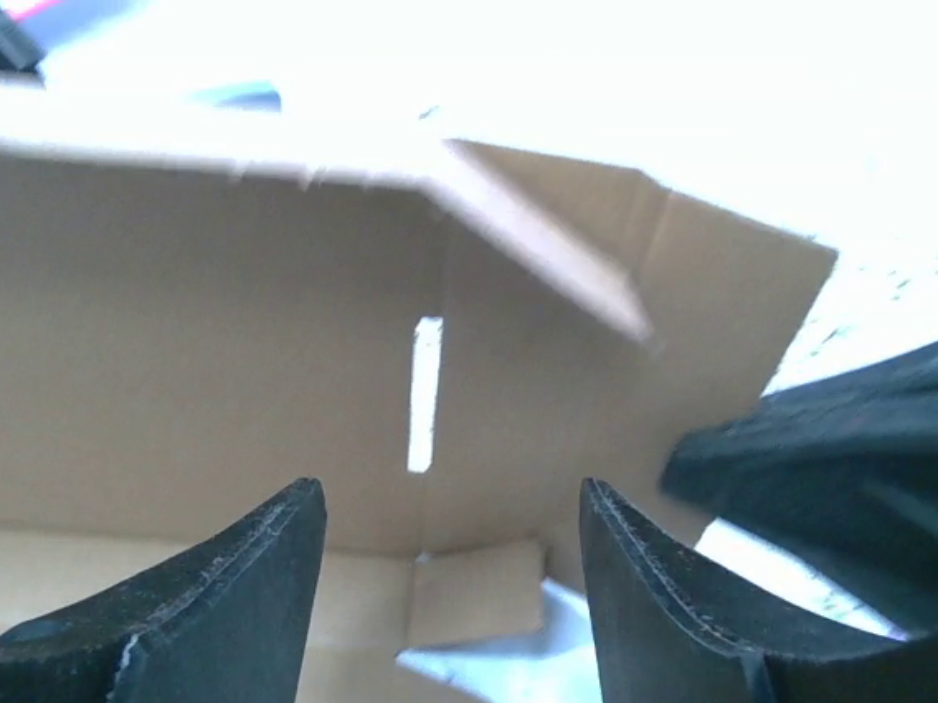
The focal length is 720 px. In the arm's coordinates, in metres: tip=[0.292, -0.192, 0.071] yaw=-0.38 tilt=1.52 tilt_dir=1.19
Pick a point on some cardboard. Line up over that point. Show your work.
Cardboard: at (109, 292)
Where the gripper would land: (448, 494)
Gap right in the picture: about -0.068 m
Gap up in the picture: about 0.025 m
Picture right, in the arm's axes = (cos(yaw), sin(yaw)) = (cos(-0.38), sin(-0.38)) = (0.929, -0.371)
Picture up, in the arm's axes = (-sin(yaw), cos(yaw)) = (0.371, 0.929)
Move = gap right * picture right + gap up * picture up = -0.068 * (0.929, -0.371) + 0.025 * (0.371, 0.929) = (-0.054, 0.048) m
Target = tip + move = (0.292, -0.192) + (-0.054, 0.048) = (0.238, -0.144) m
Distance to move = sqrt((-0.054)^2 + 0.048^2) = 0.072 m
Lined up to begin with (within 0.02 m)? 0.072 >= 0.02, so no
